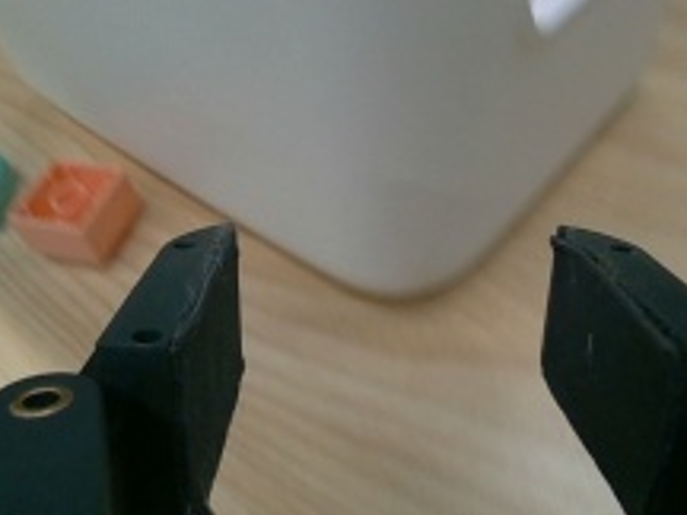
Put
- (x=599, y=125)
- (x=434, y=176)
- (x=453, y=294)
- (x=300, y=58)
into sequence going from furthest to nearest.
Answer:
(x=599, y=125) > (x=453, y=294) > (x=434, y=176) > (x=300, y=58)

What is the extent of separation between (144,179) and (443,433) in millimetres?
161

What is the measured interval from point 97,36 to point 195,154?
47 millimetres

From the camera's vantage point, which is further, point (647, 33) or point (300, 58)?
point (647, 33)

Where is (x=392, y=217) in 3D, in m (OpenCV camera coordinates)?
(0.013, -0.011, 0.183)

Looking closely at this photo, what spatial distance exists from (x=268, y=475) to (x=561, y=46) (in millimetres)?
141

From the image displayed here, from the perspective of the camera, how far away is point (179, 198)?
0.271m

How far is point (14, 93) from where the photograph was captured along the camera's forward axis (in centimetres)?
33.4

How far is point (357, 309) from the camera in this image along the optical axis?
0.226 m

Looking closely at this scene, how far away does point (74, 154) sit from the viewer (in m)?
0.298

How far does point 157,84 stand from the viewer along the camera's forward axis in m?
0.208

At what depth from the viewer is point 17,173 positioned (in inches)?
11.57

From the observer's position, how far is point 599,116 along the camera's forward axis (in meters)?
0.239

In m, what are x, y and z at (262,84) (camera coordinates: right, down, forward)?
(-0.019, -0.042, 0.166)

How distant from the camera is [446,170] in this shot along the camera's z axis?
6.87 inches

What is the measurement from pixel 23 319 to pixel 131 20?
116 mm

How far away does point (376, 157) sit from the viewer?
16.6 centimetres

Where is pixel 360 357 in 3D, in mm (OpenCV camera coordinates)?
(5, 31, 214)

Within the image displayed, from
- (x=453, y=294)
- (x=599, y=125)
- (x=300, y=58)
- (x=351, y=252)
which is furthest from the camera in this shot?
(x=599, y=125)

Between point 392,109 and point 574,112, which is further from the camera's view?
point 574,112

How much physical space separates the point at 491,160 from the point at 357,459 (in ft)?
0.296

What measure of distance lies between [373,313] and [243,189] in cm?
5.8

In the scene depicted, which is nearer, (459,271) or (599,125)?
(459,271)
